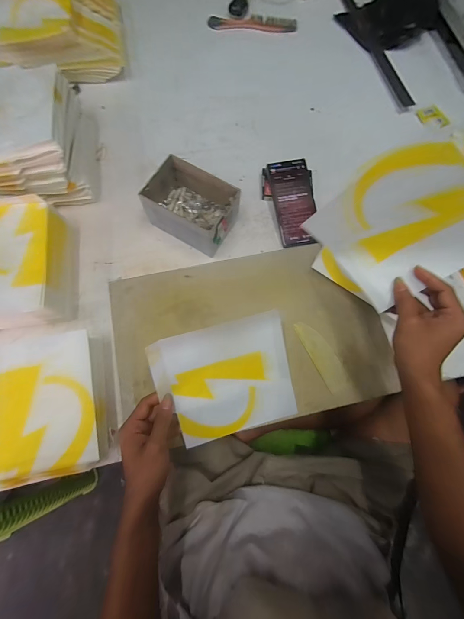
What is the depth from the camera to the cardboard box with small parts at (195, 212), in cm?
48.4
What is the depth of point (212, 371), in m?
0.396
